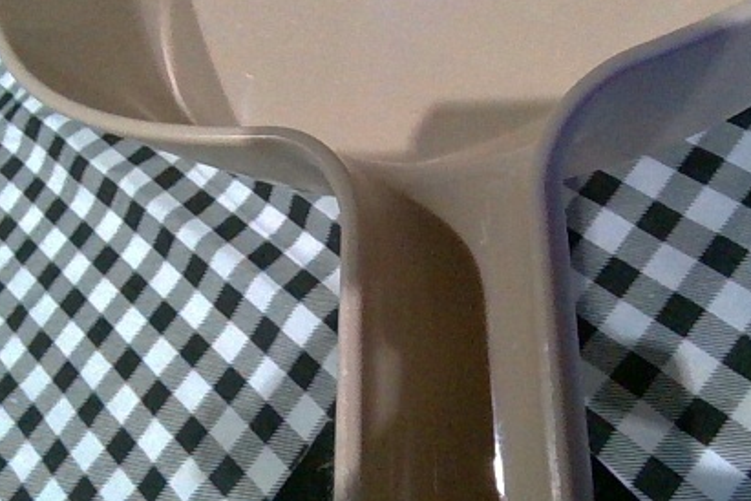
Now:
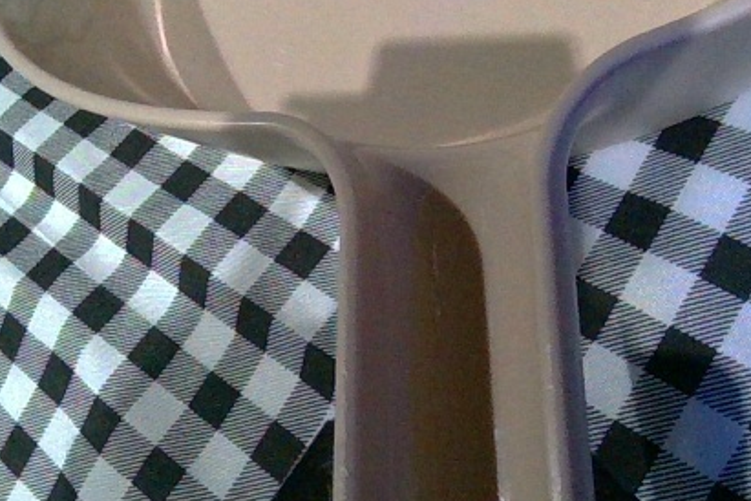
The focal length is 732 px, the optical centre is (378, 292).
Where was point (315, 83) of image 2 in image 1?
hidden
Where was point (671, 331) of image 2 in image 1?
out of view
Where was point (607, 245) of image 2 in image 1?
out of view
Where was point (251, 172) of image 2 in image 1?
hidden
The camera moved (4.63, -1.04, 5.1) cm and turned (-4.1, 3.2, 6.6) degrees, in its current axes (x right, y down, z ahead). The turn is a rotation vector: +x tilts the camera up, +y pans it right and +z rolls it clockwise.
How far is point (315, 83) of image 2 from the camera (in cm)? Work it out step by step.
Same point in image 1: hidden, so can't triangulate
Depth by eye ≈ 17.6 cm
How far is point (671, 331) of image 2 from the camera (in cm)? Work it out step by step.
Same point in image 1: out of view, so can't triangulate
Depth by eye ≈ 14.0 cm
